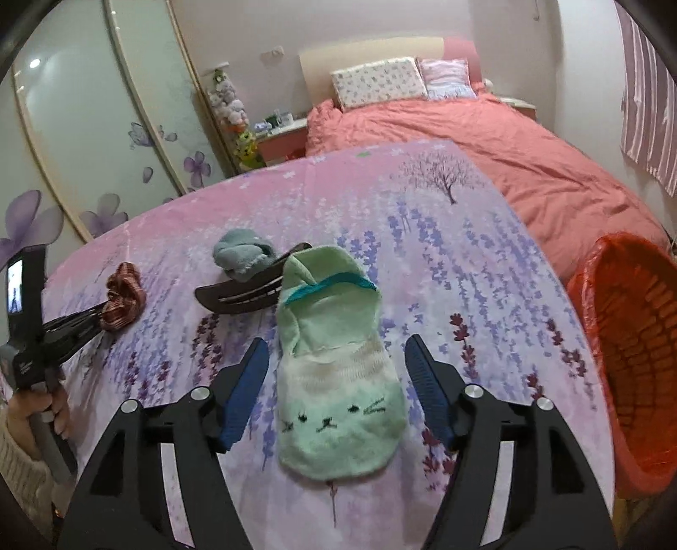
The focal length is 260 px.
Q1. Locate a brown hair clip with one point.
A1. (236, 292)

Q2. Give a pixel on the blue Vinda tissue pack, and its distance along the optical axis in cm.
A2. Not found.

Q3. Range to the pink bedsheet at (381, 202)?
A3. Approximately 25.6cm.

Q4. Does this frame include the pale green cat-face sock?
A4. Yes.

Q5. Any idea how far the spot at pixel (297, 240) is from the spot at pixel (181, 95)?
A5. Approximately 212.1cm.

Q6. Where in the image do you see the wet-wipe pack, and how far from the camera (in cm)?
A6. Wet-wipe pack not visible.

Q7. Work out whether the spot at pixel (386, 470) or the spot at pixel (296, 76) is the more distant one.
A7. The spot at pixel (296, 76).

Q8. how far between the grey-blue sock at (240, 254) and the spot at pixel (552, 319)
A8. Approximately 22.4cm.

